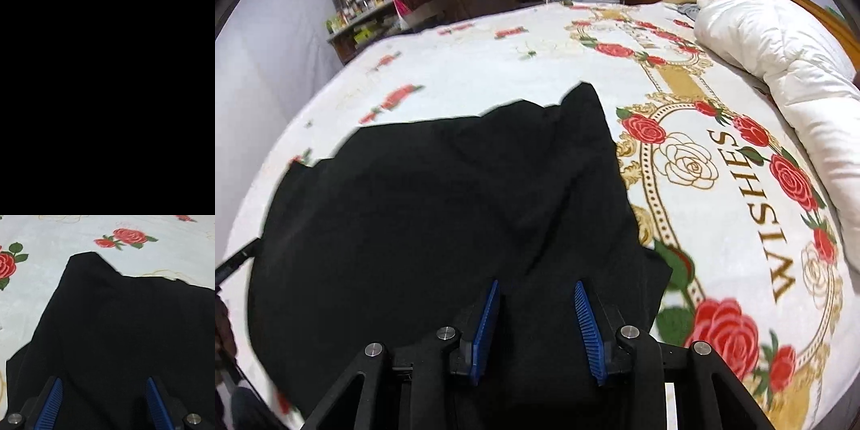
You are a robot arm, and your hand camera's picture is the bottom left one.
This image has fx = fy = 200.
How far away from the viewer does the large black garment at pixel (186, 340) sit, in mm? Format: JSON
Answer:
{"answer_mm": 168}
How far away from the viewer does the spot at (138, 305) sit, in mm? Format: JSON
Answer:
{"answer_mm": 189}
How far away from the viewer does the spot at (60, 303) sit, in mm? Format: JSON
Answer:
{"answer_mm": 175}
